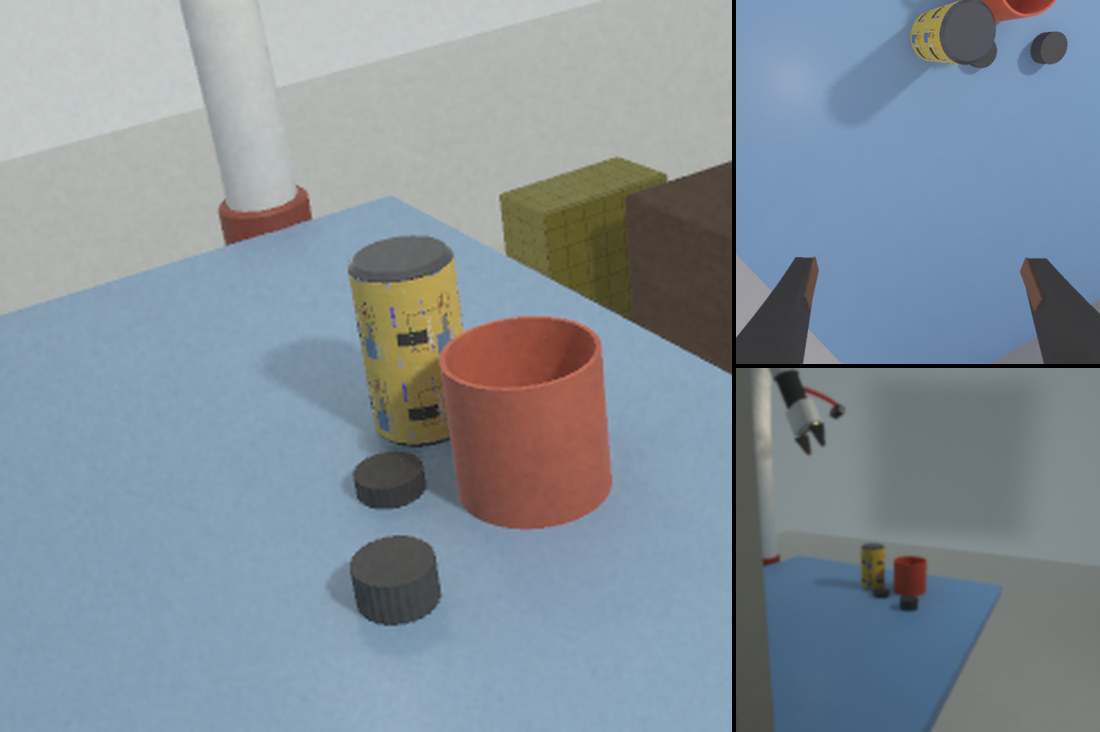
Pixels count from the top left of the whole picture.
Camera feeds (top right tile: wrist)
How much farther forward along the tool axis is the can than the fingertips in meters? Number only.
0.29
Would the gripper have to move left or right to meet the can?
right
